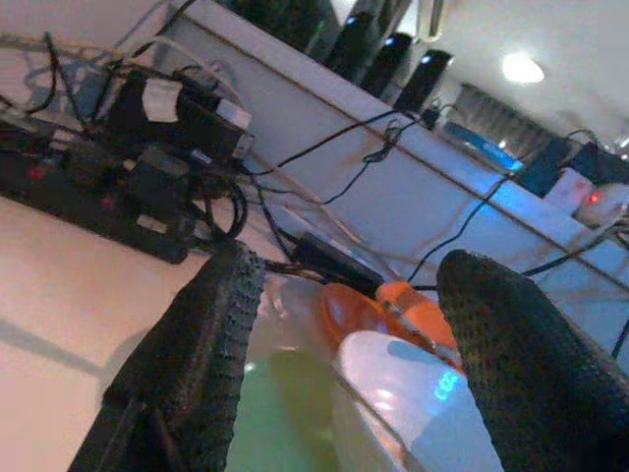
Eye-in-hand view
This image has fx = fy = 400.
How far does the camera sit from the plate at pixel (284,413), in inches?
About 8.9 inches from the camera.
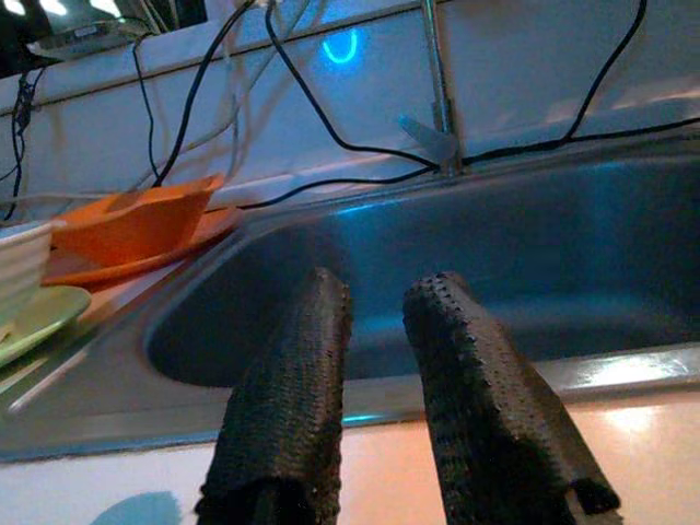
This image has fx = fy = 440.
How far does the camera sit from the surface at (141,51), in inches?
About 21.2 inches from the camera.
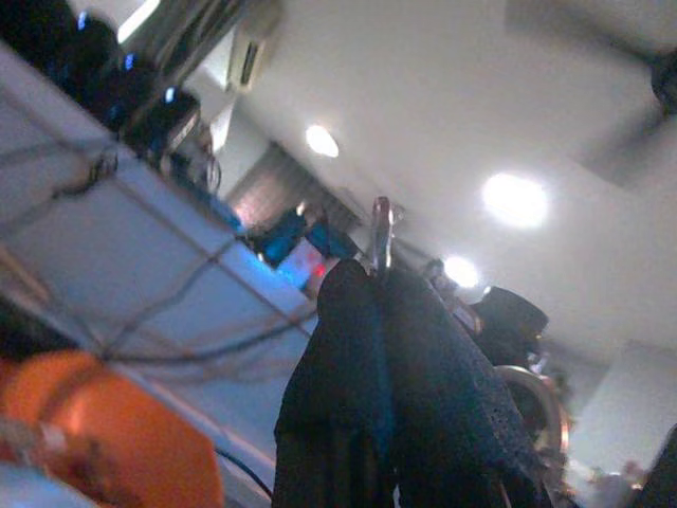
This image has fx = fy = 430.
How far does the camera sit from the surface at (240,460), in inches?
About 21.3 inches from the camera.
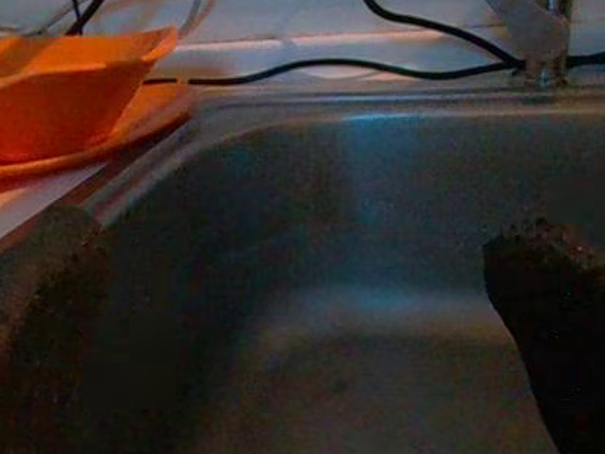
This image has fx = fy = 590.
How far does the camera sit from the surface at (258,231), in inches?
About 15.9 inches from the camera.
